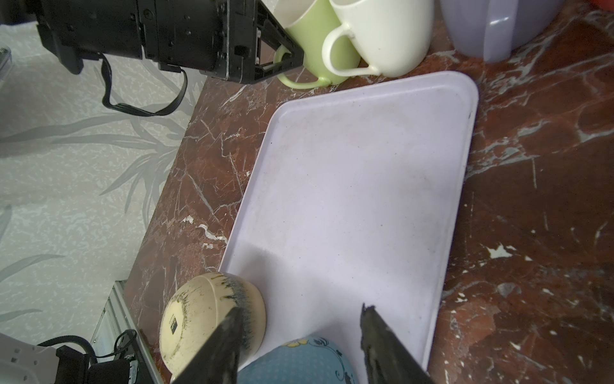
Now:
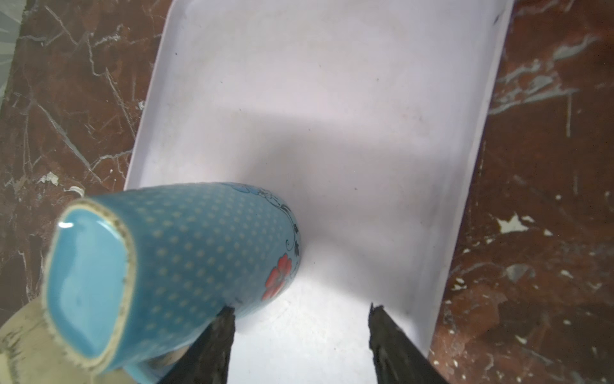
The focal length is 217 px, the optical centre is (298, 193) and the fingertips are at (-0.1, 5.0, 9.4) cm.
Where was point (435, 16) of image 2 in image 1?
[432, 114]
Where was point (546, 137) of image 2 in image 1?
[518, 188]
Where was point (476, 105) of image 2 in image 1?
[459, 168]
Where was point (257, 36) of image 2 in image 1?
[320, 131]
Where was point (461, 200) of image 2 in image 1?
[450, 230]
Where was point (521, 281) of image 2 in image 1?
[510, 296]
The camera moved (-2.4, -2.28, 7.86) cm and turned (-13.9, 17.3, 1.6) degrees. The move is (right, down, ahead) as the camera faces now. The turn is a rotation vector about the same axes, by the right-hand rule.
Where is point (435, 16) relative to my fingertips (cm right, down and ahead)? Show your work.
In image 1: (432, 114)
Lens distortion: small
Corrected for the turn = (432, 114) rotated by (13.9, -17.3, -1.6) degrees = (361, 60)
Disparity in x = 361 - 435 = -74 px
Pixels from centre = 361 - 298 = 63 px
Depth = (focal length * move right - pixels from centre * move ahead) / disparity = (217 * (-2.4) - 63 * 7.86) / (-74) = (-520.8 - 495.18) / (-74) = -1015.98 / (-74) = 13.7 cm
Right of the camera ≈ 8.7 cm
Down from the camera ≈ -10.5 cm
From the fingertips = (right, down, depth) - fingertips = (8.7, -10.5, 13.7) - (-0.1, 5.0, 9.4) = (8.8, -15.5, 4.3) cm
Is that point where the fingertips would close? no
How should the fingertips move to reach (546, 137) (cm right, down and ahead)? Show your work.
In image 1: (518, 188)
Lens distortion: small
Corrected for the turn = (518, 188) rotated by (13.9, -17.3, -1.6) degrees = (418, 136)
Disparity in x = 418 - 546 = -128 px
Pixels from centre = 418 - 298 = 120 px
Depth = (focal length * move right - pixels from centre * move ahead) / disparity = (217 * (-2.4) - 120 * 7.86) / (-128) = (-520.8 - 943.2) / (-128) = -1464 / (-128) = 11.4 cm
Right of the camera ≈ 13.1 cm
Down from the camera ≈ -2.8 cm
From the fingertips = (right, down, depth) - fingertips = (13.1, -2.8, 11.4) - (-0.1, 5.0, 9.4) = (13.2, -7.8, 2.0) cm
Is that point where the fingertips would close? no
